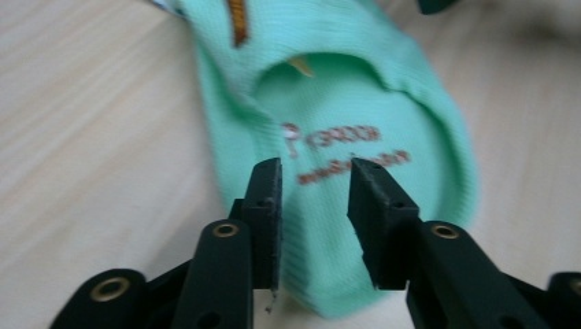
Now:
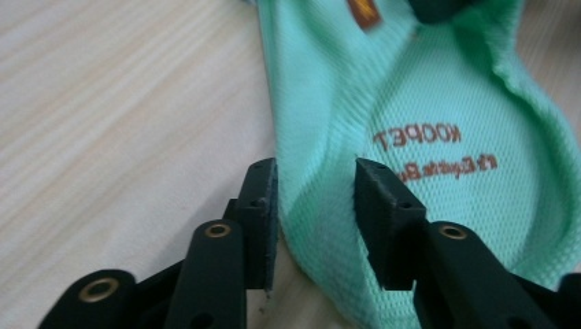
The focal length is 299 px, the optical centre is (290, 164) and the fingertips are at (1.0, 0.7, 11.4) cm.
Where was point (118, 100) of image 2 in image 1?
[75, 115]
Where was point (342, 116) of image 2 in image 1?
[267, 123]
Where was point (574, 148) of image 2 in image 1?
[466, 143]
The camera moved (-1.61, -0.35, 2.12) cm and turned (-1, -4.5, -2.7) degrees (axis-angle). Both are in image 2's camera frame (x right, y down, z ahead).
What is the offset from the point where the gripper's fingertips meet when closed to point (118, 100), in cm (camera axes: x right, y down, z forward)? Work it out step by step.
Match in image 1: (75, 115)
Lens distortion: small
With the camera's turn undone = (75, 115) rotated by (1, 4.5, 2.7) degrees = (111, 103)
Shift in x = 111 − 118 = -7 px, too small to triangulate
Estimated depth ≈ 13.5 cm
Right of the camera = (x − centre x) × depth / focal length = (118 − 290) × 13.5 / 299 = -7.8 cm
Down from the camera = (y − centre y) × depth / focal length = (100 − 164) × 13.5 / 299 = -2.9 cm
Offset = (right, down, depth) − fingertips = (-7.8, -2.9, 13.5) − (1.0, 0.7, 11.4) = (-8.8, -3.6, 2.1) cm
Would closing now pinch that exact spot? no
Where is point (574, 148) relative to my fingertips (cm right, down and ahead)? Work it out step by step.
Match in image 1: (466, 143)
Lens distortion: small
With the camera's turn undone = (466, 143) rotated by (1, 4.5, 2.7) degrees = (500, 146)
Shift in x = 500 − 574 = -74 px
Pixels from centre = 500 − 290 = 210 px
Depth = (focal length × move right − pixels from centre × move ahead) / shift = (299 × (-1.61) − 210 × 2.12) / (-74) = (-481.39 − 445.2) / (-74) = -926.59 / (-74) = 12.5 cm
Right of the camera = (x − centre x) × depth / focal length = (574 − 290) × 12.5 / 299 = 11.9 cm
Down from the camera = (y − centre y) × depth / focal length = (148 − 164) × 12.5 / 299 = -0.7 cm
Offset = (right, down, depth) − fingertips = (11.9, -0.7, 12.5) − (1.0, 0.7, 11.4) = (10.9, -1.4, 1.1) cm
Would closing now pinch that exact spot? no
